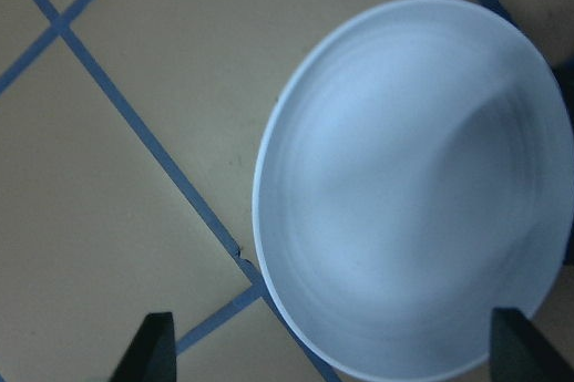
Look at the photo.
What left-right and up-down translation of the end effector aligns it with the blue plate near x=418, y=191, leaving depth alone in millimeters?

Approximately 66 mm to the right and 6 mm up.

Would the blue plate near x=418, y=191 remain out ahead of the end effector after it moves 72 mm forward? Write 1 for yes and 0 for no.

1

